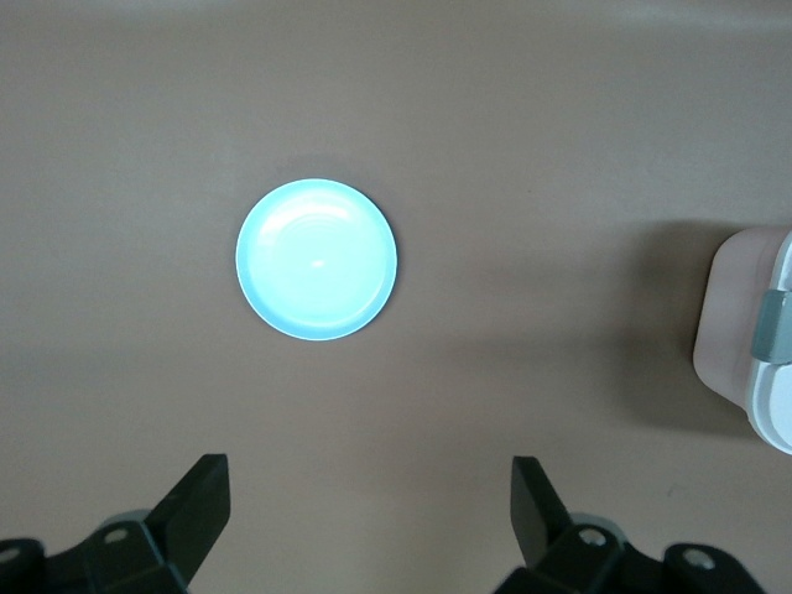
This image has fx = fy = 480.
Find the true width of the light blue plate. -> Roughly 0.187 m
